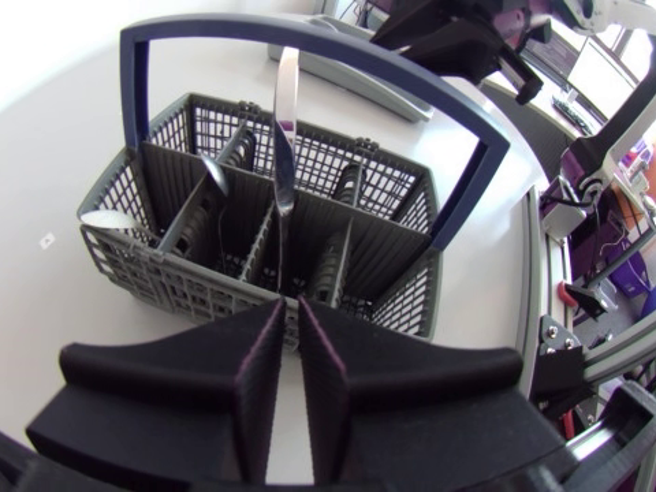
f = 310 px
Point [422, 14] sits 7.0 in from the camera.
Measured point to point, point [71, 155] and point [398, 103] are 20.4 in apart.
From the camera's viewpoint, the farther of point [71, 155] and point [178, 51] is point [178, 51].
Between point [278, 416] and point [175, 267], the one closer to the camera is point [175, 267].
Along the camera's viewing axis, point [398, 103] is 19.3 in out.
Looking through the camera, point [530, 239] is about 16.0 in away.
